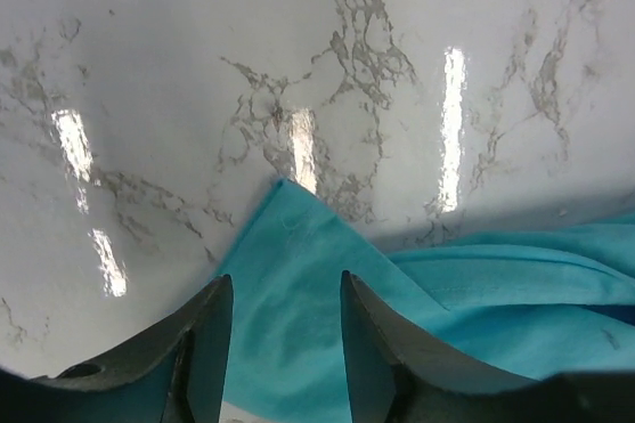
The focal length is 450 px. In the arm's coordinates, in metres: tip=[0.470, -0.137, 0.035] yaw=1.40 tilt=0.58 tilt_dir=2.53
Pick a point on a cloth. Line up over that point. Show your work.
Cloth: pixel (294, 331)
Spot straight below the gripper: (272, 264)
Offset right in the image ≈ 0.008 m
Offset up in the image ≈ -0.028 m
Image right, in the arm's axes = (cos(yaw), sin(yaw)) = (cos(1.40), sin(1.40)) = (0.170, 0.985)
Image up, in the arm's axes = (-sin(yaw), cos(yaw)) = (-0.985, 0.170)
Move = offset right × image right + offset up × image up = 0.008 × (0.170, 0.985) + (-0.028) × (-0.985, 0.170) = (0.029, 0.003) m
Target = tip + move = (0.470, -0.137) + (0.029, 0.003) = (0.499, -0.134) m
Length of the move = √(0.029² + 0.003²) = 0.029 m
Lined up before moving (within 0.02 m)? 0.029 ≥ 0.02, so no
